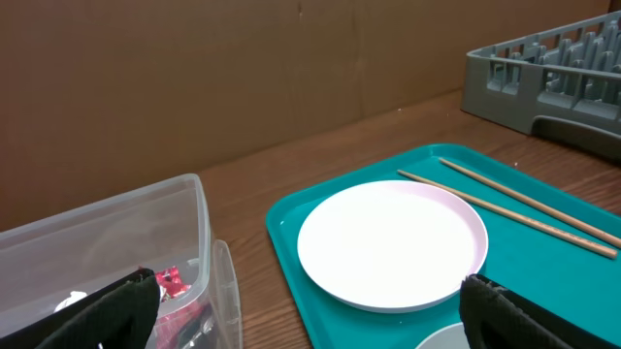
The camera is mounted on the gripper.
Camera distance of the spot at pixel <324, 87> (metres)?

0.61 metres

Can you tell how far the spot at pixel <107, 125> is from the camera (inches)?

20 inches

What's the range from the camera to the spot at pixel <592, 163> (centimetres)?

39 centimetres

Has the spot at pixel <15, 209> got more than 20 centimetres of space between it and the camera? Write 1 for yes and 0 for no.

1

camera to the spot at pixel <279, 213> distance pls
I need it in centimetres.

41 centimetres

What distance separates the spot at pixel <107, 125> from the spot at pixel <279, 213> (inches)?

14 inches

